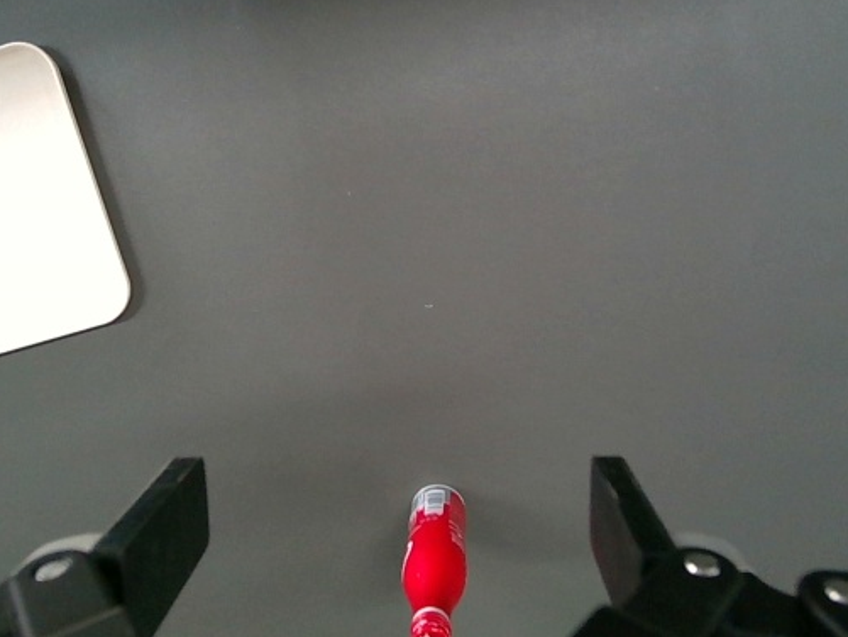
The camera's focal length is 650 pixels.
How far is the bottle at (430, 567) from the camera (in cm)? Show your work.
Actual size ≈ 5.2 cm
Opposite edges: (403, 567), (468, 567)
Size in pixels = 468 − 403 = 65 px
Depth = focal length × actual size ÷ size in pixels = 650 × 5.2 ÷ 65 = 52.0 cm
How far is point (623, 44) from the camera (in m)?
0.585
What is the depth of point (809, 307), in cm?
60.7
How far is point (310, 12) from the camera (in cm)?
58.6
